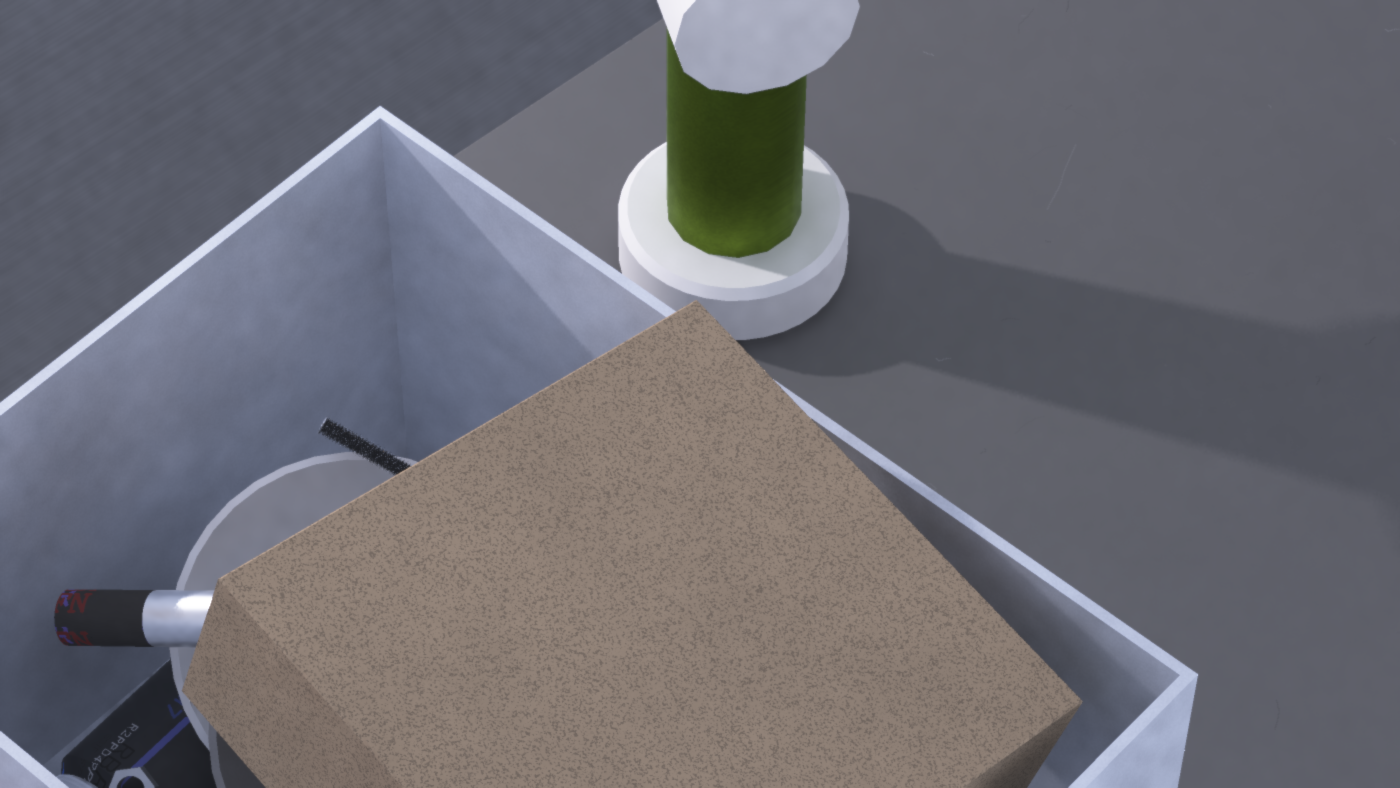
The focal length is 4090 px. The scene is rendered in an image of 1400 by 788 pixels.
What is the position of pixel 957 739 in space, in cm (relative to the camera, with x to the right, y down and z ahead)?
(8.8, 11.8, 139.6)

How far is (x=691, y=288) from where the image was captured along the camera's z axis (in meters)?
1.78

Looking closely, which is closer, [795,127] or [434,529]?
[434,529]

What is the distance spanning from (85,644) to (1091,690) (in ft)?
1.22

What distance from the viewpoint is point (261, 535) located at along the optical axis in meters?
1.57

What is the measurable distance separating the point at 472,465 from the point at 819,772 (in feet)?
0.53

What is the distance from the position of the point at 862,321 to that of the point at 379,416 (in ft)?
0.76

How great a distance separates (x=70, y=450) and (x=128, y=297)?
79.6cm

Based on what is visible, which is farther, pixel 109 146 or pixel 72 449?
pixel 109 146

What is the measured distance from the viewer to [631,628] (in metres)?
1.39

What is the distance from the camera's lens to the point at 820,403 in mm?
1783

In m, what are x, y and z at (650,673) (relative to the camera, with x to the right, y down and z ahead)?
(-0.017, 0.094, 1.378)

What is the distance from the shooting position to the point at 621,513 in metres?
1.42

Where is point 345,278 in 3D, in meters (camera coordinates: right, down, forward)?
(-0.142, -0.046, 1.635)

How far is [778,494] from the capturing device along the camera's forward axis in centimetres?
143.8

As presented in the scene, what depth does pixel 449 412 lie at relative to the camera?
1704 millimetres

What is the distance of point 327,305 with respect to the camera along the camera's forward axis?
5.367ft

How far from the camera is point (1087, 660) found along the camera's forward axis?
146.7cm

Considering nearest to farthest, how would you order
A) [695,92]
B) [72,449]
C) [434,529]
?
1. [434,529]
2. [72,449]
3. [695,92]

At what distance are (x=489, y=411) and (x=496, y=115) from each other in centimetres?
83.1

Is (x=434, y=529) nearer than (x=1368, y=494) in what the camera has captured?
Yes

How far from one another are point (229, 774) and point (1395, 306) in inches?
23.93

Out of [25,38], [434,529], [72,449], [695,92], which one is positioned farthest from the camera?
[25,38]
